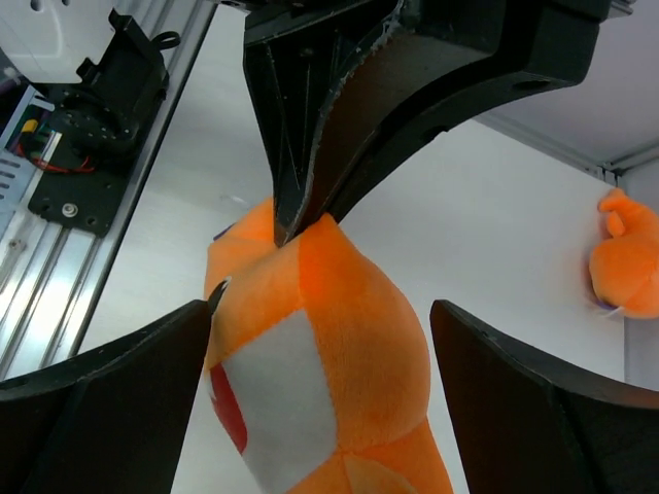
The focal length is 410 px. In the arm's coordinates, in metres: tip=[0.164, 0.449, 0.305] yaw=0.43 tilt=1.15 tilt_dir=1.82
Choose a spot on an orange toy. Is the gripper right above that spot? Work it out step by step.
Orange toy: pixel (316, 373)
Where the gripper would land: (319, 305)
Offset right in the image: about -0.010 m
Offset up in the image: about -0.023 m
Image right, in the arm's axes = (cos(yaw), sin(yaw)) = (cos(0.43), sin(0.43)) = (0.909, 0.417)
Image up, in the arm's axes = (-sin(yaw), cos(yaw)) = (-0.417, 0.909)
Move = offset right * image right + offset up * image up = -0.010 * (0.909, 0.417) + (-0.023) * (-0.417, 0.909) = (0.001, -0.025) m
Goal = tip + move = (0.164, 0.449) + (0.001, -0.025) = (0.165, 0.424) m
Length of the move = sqrt(0.001^2 + (-0.025)^2) = 0.025 m
Lined up (within 0.02 m)? 0.025 >= 0.02, so no
